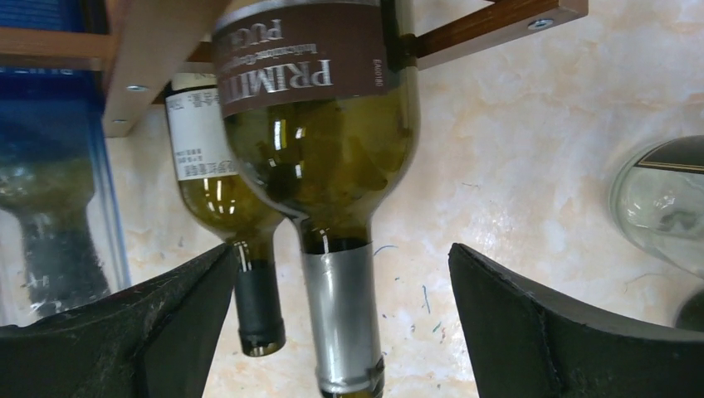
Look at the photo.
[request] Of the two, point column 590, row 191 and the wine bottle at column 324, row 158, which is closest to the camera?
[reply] the wine bottle at column 324, row 158
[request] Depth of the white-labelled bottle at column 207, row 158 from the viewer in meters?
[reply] 0.188 m
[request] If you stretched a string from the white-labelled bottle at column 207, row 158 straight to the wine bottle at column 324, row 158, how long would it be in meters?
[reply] 0.099 m
